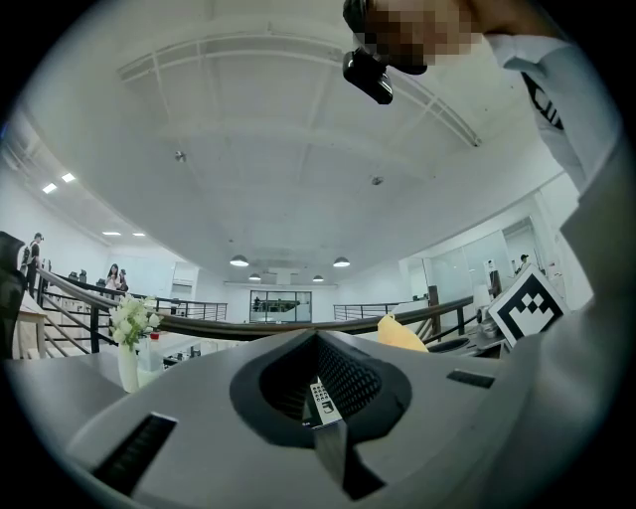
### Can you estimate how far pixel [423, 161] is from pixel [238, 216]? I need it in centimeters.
Roughly 458 cm.

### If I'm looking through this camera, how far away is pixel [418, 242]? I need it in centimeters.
I'd estimate 302 cm.

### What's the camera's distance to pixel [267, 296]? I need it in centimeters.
637 cm or so.

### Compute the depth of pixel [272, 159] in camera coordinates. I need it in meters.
Somewhere near 2.45 m.

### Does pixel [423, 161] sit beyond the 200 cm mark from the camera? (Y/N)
Y

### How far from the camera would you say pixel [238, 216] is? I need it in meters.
The camera is 3.71 m from pixel [238, 216].

